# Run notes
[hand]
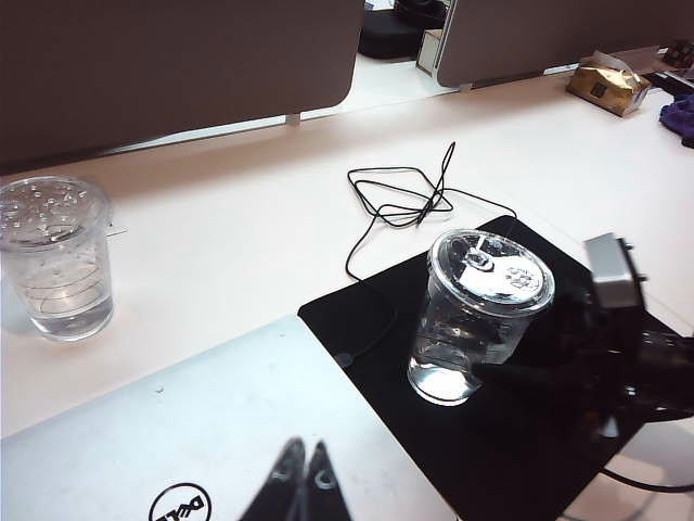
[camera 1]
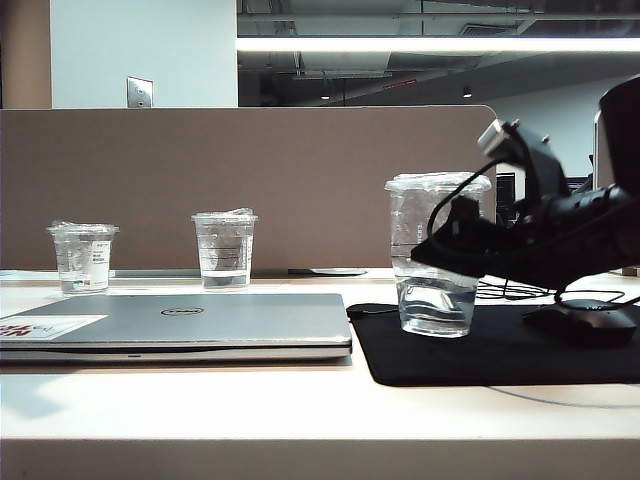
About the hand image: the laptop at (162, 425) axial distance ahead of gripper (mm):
205
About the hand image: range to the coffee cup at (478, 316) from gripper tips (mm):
270
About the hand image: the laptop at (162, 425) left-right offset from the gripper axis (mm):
141 to the left
